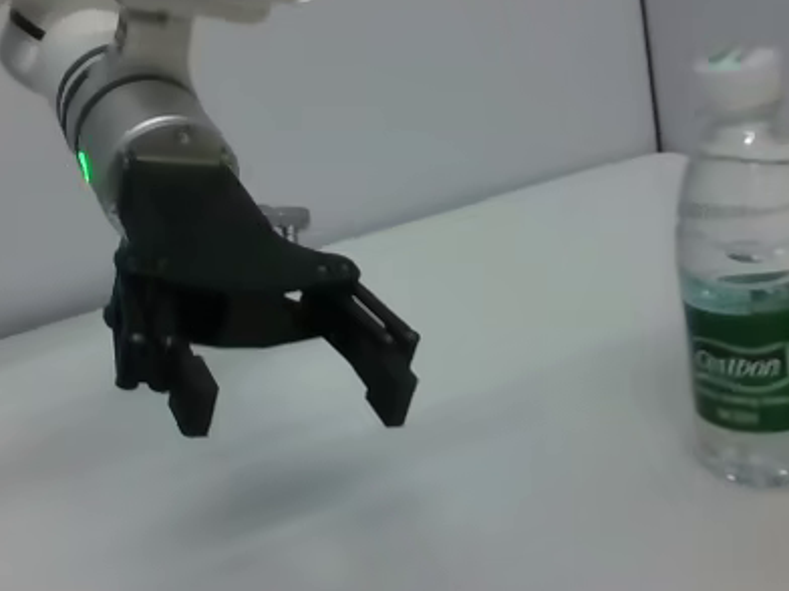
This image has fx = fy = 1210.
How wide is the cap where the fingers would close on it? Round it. About 3 cm
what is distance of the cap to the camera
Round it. About 45 cm
